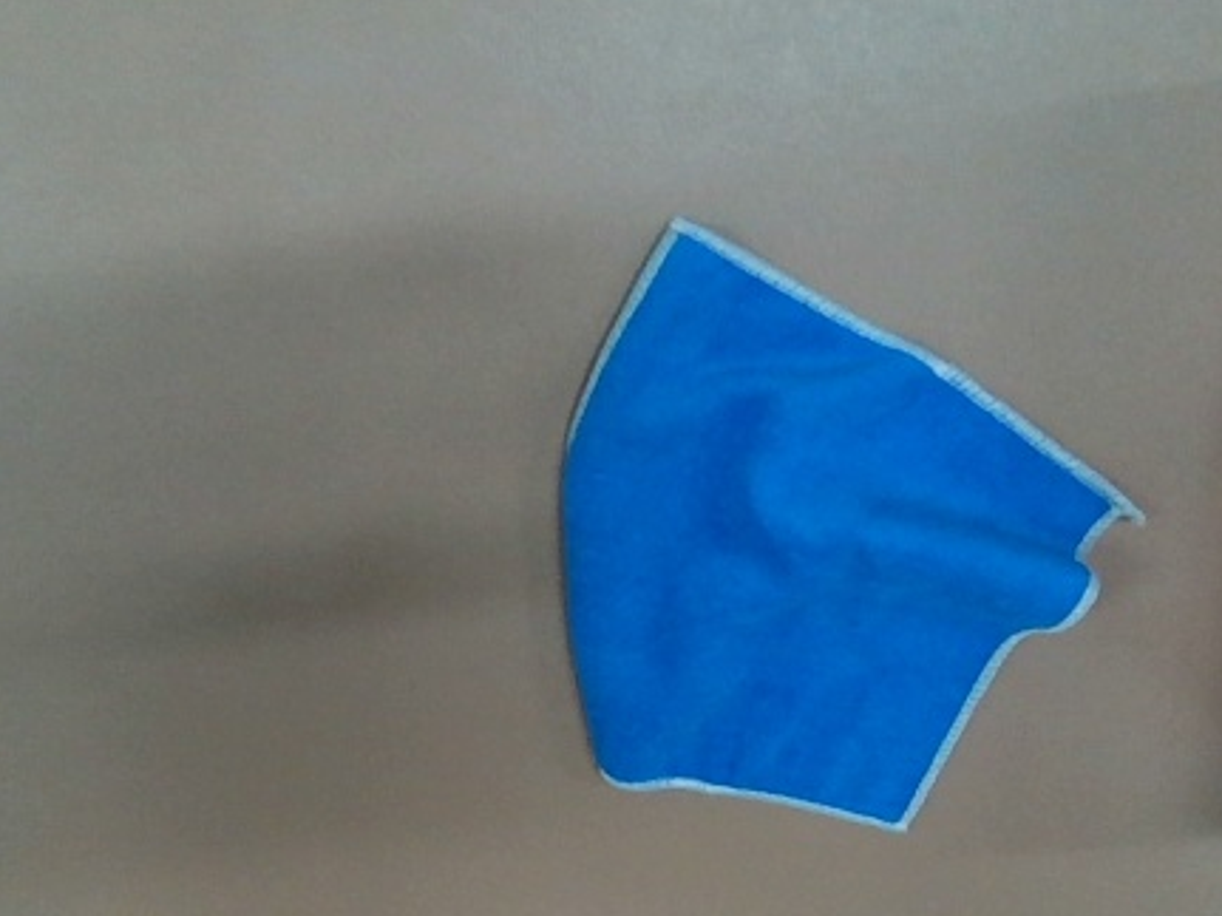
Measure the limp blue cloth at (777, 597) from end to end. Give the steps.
Actual size ≈ 22.1 cm
Endpoints: (673, 785), (916, 349)
Size in the image = √((916 - 673)² + (785 - 349)²) = 499 px
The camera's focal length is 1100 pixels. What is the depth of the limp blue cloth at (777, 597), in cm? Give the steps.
Depth = focal length × actual size / size in the image = 1100 × 22.1 / 499 = 48.7 cm
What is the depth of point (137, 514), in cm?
47.9
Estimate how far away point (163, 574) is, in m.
0.490
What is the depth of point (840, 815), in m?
0.529
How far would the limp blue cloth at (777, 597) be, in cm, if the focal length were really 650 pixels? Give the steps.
Depth = focal length × actual size / size in the image = 650 × 22.1 / 499 = 28.8 cm
